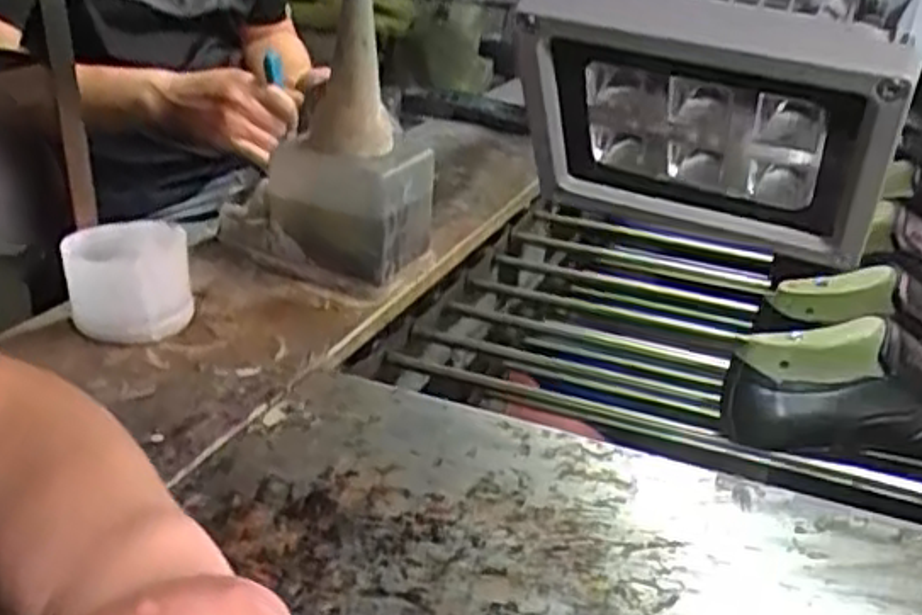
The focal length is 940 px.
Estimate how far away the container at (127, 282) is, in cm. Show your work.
Endpoints: (66, 282), (190, 282)
Real size ≈ 9.8 cm
Size in the image = 190 - 66 = 124 px
Depth = focal length × real size / size in the image = 940 × 9.8 / 124 = 74.3 cm
